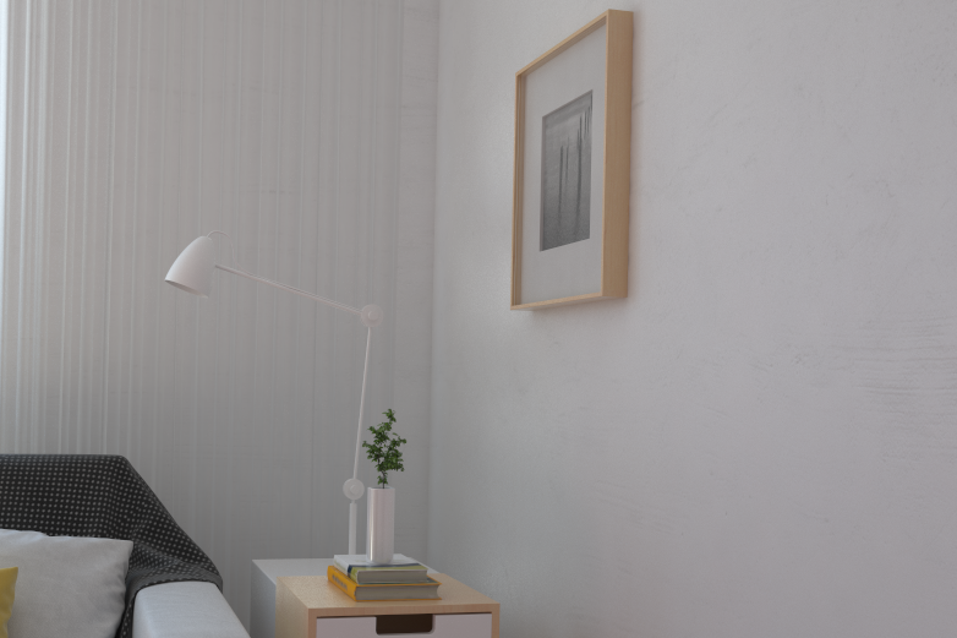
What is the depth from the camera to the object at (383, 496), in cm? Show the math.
Edge pixels: (388, 409), (377, 565)
Physical size parallel to the image plane ≈ 29.0 cm
Size in the image = sqrt((388 - 377)^2 + (565 - 409)^2) = 156 px
Focal length ≈ 1090 px
Distance from the camera = focal length * physical size / size in the image = 1090 * 29.0 / 156 = 202.6 cm
